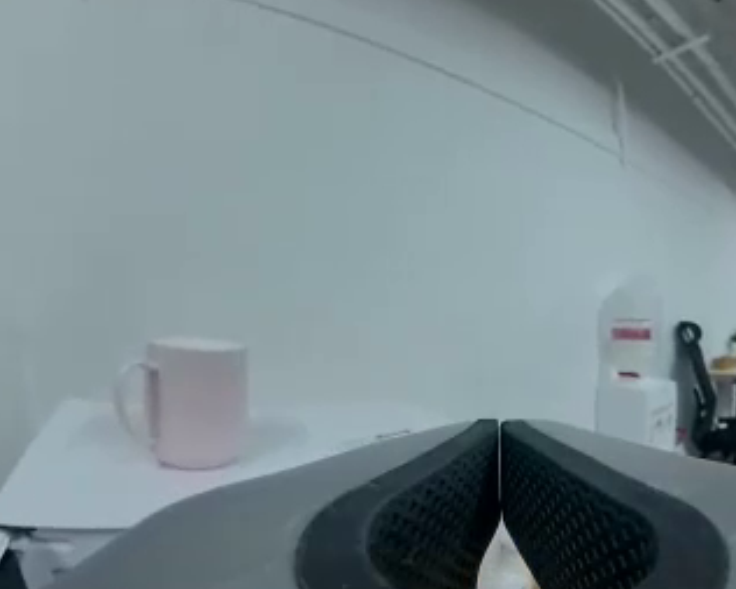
Which has more distance from the camera: point (522,33) or the pink mug located at (189,399)? point (522,33)
Say the depth of point (506,154). (in m) Leave out the unit. 1.349
Out of point (331,259) and point (671,208), which one is the farther away? point (671,208)
Where along the depth axis is point (334,133), counting from the camera in m? Leave out the unit. 1.141
How far are point (522,33) and point (231,84) from each other in m? Leave out the unit. 1.454
Report the point-to-point distance between the pink mug located at (189,399) and point (334,133). (in m) Leave out the unit. 1.060
Say how far point (331,259) is from point (671,208). (in m) Leave out the unit. 2.270
How far from point (241,145) is point (506,154) in m? Leave out the unit. 1.036
